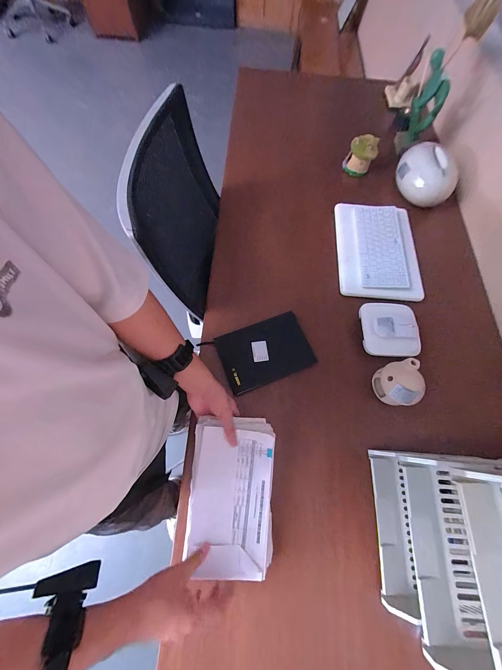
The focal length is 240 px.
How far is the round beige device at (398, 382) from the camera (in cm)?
54.4
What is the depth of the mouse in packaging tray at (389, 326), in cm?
59.4
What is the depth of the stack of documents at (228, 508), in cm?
45.3
